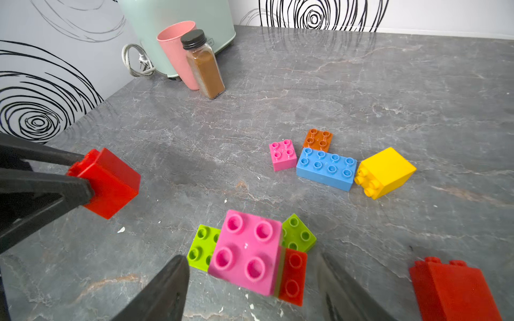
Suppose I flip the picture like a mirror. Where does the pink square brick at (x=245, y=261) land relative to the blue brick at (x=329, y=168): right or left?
right

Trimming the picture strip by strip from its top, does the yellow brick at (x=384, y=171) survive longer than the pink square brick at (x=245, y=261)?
no

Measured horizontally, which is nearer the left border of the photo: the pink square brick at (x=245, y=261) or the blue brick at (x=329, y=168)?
the pink square brick

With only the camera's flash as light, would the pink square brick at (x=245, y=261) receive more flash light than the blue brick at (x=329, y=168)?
yes

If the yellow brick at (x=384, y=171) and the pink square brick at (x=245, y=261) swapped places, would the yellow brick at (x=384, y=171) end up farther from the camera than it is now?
no

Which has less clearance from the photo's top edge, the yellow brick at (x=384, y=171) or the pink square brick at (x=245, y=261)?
the yellow brick

